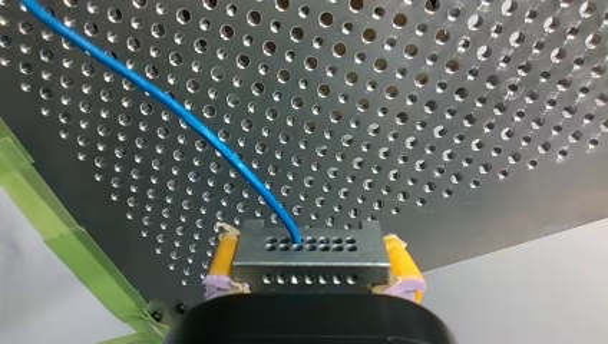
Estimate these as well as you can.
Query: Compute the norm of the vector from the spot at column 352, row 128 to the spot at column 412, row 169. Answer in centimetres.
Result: 5.5
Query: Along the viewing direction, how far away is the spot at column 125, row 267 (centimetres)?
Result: 38.8
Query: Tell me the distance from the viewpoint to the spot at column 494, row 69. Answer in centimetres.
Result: 27.4
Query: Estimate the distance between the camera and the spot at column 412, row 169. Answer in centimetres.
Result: 31.4
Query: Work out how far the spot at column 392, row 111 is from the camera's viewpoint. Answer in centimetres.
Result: 29.3
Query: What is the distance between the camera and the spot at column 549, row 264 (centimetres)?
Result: 34.9
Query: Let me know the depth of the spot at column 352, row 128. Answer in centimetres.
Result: 30.2
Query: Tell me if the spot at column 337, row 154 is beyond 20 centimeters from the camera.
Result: Yes
